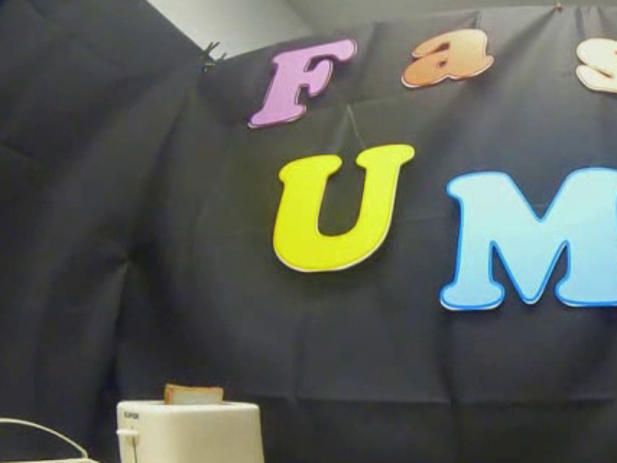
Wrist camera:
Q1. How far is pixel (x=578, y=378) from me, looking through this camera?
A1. 0.599 metres or so.

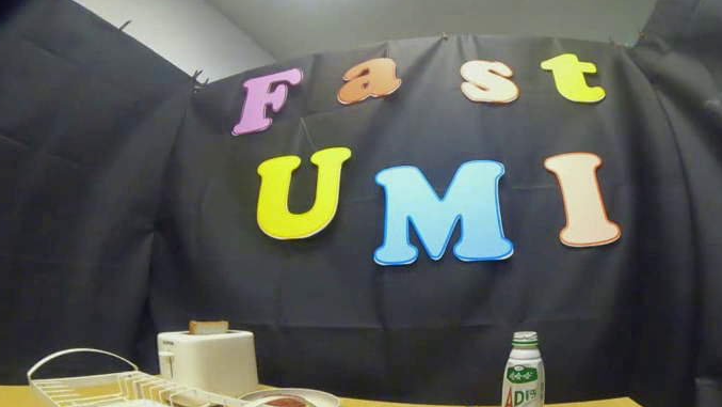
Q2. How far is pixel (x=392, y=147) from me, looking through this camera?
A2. 0.971 metres or so.

